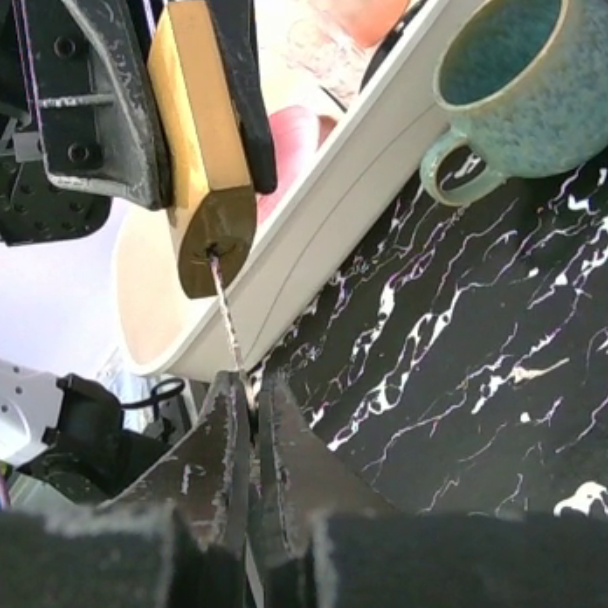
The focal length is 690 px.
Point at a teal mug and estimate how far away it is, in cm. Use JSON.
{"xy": [538, 81], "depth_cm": 36.0}
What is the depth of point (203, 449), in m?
0.098
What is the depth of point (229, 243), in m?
0.149
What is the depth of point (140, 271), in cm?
75.9
